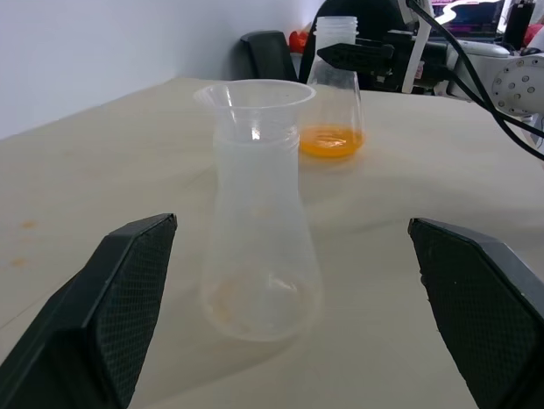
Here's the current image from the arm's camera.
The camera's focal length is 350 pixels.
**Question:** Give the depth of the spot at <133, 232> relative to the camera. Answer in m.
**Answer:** 0.076m

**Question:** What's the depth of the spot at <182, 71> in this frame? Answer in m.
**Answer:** 0.865m

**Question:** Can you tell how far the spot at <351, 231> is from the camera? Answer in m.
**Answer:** 0.309m

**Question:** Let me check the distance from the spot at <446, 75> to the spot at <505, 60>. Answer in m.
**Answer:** 0.050m

